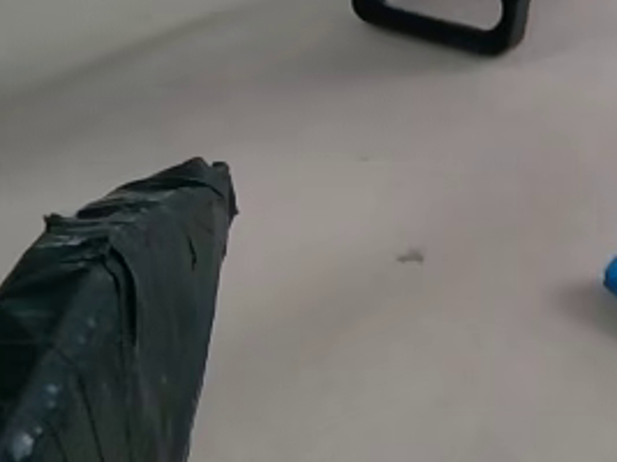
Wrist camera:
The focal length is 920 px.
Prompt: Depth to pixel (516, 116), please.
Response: The camera is 29.7 centimeters from pixel (516, 116).

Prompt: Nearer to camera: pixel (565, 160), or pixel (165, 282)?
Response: Pixel (165, 282) is closest.

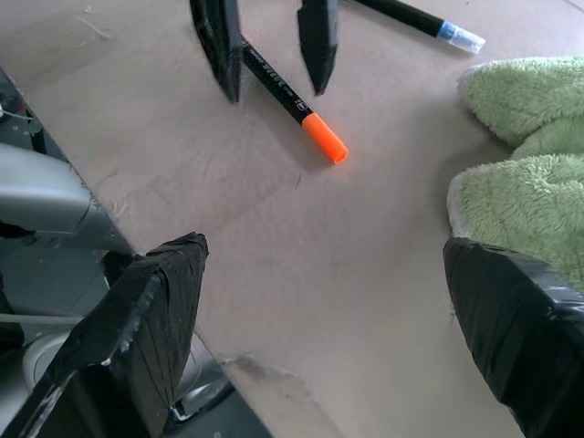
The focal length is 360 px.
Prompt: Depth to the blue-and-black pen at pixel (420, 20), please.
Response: The camera is 23.5 centimeters from the blue-and-black pen at pixel (420, 20).

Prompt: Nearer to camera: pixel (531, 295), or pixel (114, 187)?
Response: Pixel (531, 295) is closest.

